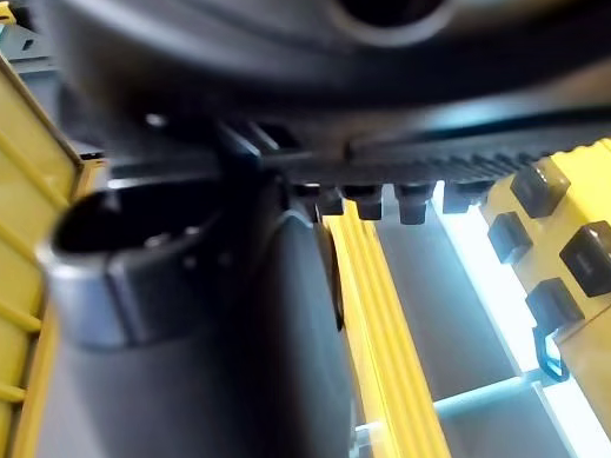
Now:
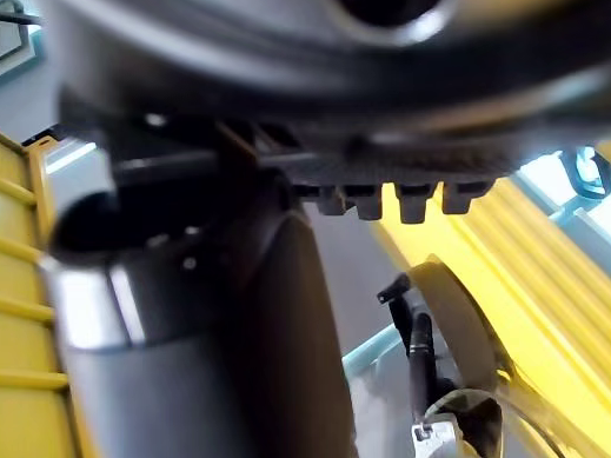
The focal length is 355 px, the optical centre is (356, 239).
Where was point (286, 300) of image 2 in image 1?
on the gripper
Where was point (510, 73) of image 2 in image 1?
moved
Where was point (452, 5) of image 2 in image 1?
moved
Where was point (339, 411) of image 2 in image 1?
on the gripper
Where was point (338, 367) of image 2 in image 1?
on the gripper
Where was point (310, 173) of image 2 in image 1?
on the gripper
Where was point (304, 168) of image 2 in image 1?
on the gripper
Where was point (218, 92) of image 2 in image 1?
on the gripper
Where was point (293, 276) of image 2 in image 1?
on the gripper
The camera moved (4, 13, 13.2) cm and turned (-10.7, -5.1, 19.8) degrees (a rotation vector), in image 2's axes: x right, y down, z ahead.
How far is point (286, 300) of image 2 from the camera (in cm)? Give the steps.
In image 1: it moves with the camera, so can't triangulate
Depth ≈ 5.8 cm
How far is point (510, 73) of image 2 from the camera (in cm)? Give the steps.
In image 1: it moved, so can't triangulate
Depth ≈ 5.3 cm
